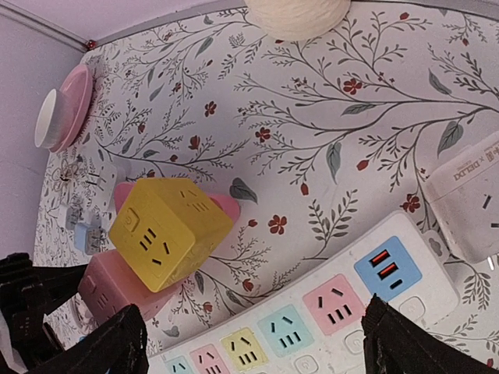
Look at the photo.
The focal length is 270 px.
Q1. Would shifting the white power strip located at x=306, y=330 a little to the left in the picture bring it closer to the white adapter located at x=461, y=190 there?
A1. no

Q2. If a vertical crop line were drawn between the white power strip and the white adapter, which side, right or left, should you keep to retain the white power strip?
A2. left

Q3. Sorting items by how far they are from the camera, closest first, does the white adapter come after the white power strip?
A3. no

